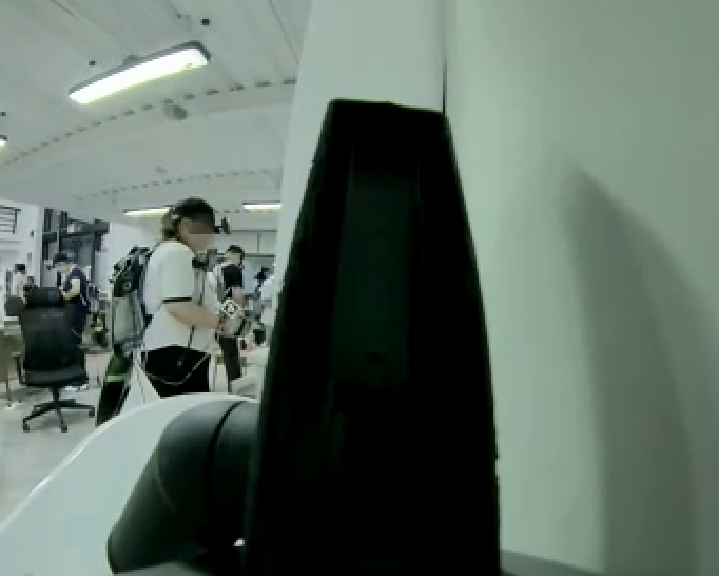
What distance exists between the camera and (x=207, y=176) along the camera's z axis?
14.947 ft

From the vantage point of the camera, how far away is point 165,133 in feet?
10.557

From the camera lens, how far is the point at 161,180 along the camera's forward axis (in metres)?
4.580

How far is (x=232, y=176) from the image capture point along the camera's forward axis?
4567mm

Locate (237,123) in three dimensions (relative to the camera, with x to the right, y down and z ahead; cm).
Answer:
(-121.1, -170.8, 315.3)

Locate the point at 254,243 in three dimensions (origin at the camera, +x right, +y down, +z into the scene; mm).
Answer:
(-1762, -788, 5412)

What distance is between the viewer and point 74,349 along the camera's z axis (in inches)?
86.85

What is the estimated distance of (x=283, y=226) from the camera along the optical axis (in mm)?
458

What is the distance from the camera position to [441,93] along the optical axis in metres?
0.438

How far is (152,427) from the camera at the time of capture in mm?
936

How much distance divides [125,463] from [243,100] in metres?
2.928

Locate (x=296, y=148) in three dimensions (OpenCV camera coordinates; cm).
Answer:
(-9.0, -20.3, 46.6)

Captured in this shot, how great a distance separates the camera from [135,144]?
11.041ft
